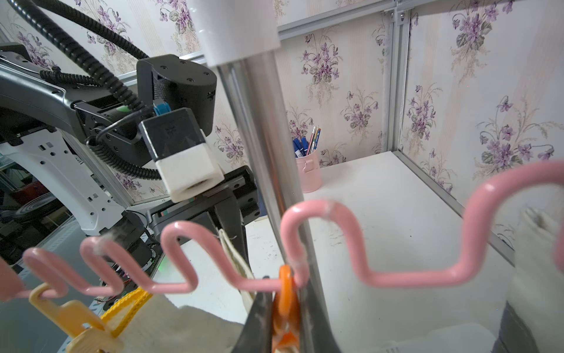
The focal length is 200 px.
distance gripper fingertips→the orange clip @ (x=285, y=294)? approx 2.1 cm
